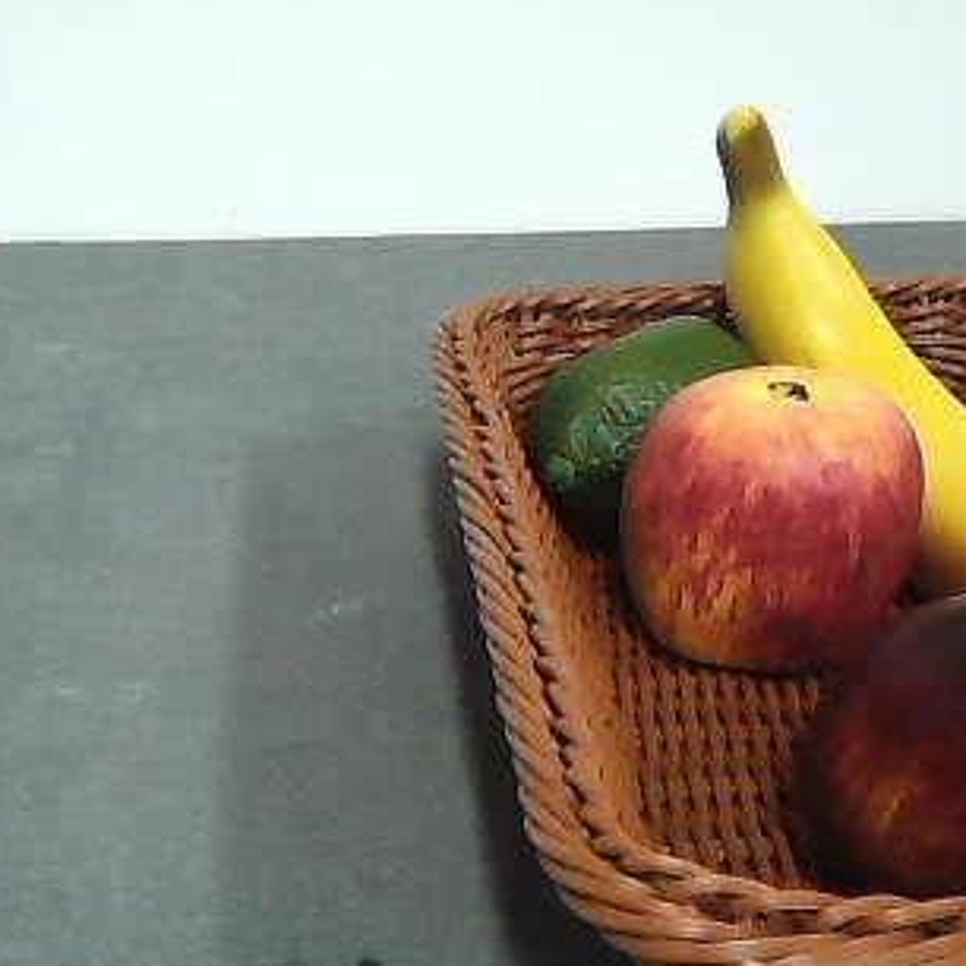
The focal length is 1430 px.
The red apple seen at (771,494) — how wide is it in reality? A rough figure will do. Answer in a sentence.
=> The real-world width of the red apple seen at (771,494) is close to 0.07 m.
If I drew a straight line from the green fruit seen at (598,405) to the red apple seen at (771,494), how long would it be? A rough figure will do. Answer in a sentence.
=> In the real scene, the green fruit seen at (598,405) and the red apple seen at (771,494) are separated by 0.08 m, point to point.
In this image, which is closer: the red apple seen at (771,494) or the green fruit? Answer in a sentence.
=> Comparing the red apple seen at (771,494) with the green fruit, the nearer to the camera is the red apple.
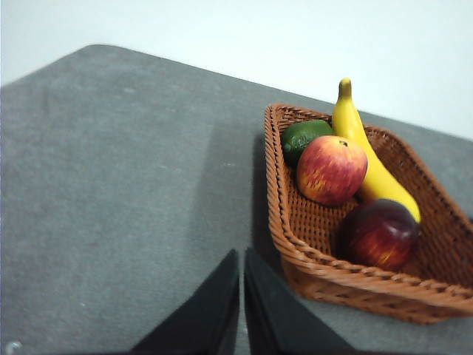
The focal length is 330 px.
The red-yellow apple seen at (332,166) — how wide is it in reality? A rough figure will do. Answer in a sentence.
=> The real-world width of the red-yellow apple seen at (332,166) is close to 0.07 m.
If I drew a straight line from the banana seen at (380,184) to the basket seen at (431,291), how long would it be? A rough figure will do. Answer in a sentence.
=> In the real scene, the banana seen at (380,184) and the basket seen at (431,291) are separated by 0.16 m, point to point.
In this image, which is closer: the basket or the red-yellow apple seen at (332,166)? Answer in a sentence.
=> Comparing the basket with the red-yellow apple seen at (332,166), the nearer to the camera is the basket.
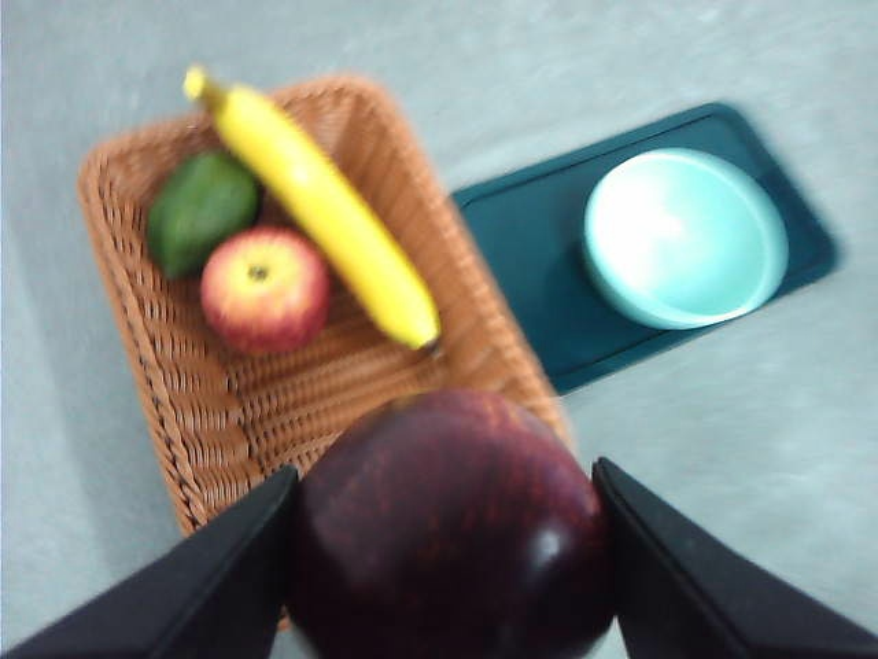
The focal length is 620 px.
If I drew a straight line from the green fruit seen at (209,199) to the banana seen at (281,154), how long would it be? A rough figure will do. Answer in a sentence.
=> In the real scene, the green fruit seen at (209,199) and the banana seen at (281,154) are separated by 0.05 m, point to point.
